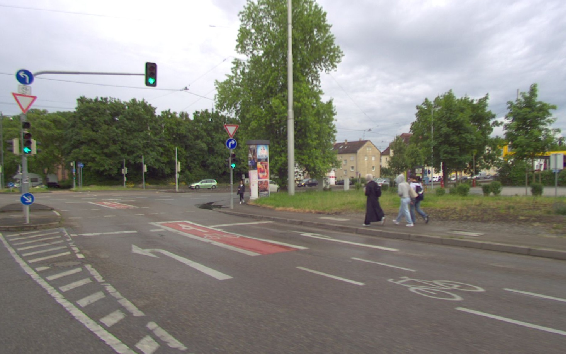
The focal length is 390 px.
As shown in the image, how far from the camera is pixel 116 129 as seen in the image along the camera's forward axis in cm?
5848

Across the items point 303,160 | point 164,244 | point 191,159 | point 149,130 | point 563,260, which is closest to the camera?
point 563,260

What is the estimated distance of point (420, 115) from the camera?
178 feet

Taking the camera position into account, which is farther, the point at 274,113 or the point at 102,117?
the point at 102,117

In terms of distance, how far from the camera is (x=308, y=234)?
38.7 ft

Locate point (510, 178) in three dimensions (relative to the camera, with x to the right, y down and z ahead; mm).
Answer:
(29298, 268, 48704)

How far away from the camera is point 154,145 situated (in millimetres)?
59121

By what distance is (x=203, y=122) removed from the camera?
68686 millimetres

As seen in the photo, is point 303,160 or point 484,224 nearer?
point 484,224

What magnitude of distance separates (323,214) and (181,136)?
5230 centimetres

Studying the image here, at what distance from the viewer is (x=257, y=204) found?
78.2 ft

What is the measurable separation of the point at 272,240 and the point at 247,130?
64.1 ft

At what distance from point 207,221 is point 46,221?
19.7ft

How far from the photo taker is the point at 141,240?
36.0 ft

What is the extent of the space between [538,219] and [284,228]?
8.13m

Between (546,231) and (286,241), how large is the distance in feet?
22.2

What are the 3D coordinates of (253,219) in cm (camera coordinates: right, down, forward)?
(-129, 185, 1707)

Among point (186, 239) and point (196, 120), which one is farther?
point (196, 120)

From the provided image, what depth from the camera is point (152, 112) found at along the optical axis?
6425cm

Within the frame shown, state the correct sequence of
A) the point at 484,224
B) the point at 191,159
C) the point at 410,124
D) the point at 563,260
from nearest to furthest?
the point at 563,260, the point at 484,224, the point at 410,124, the point at 191,159

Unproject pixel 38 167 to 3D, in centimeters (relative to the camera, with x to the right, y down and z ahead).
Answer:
(-3723, -142, 6009)

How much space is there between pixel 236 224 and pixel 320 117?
661 inches

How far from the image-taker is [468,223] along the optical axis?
11.5 metres
